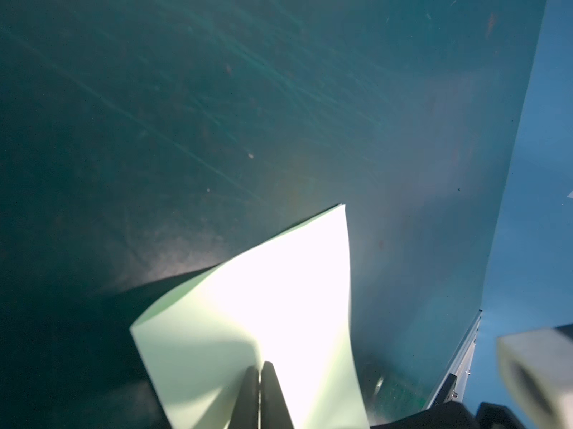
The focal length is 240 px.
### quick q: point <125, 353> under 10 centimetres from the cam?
yes

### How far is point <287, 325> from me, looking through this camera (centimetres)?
The camera is 10.2 centimetres from point <287, 325>.

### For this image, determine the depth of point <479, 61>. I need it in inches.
It's 8.8 inches away.

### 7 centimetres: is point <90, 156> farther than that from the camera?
no

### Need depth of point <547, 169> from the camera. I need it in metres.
Point <547, 169> sits about 0.440 metres away.

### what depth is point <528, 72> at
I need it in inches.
Somewhere near 15.4 inches.

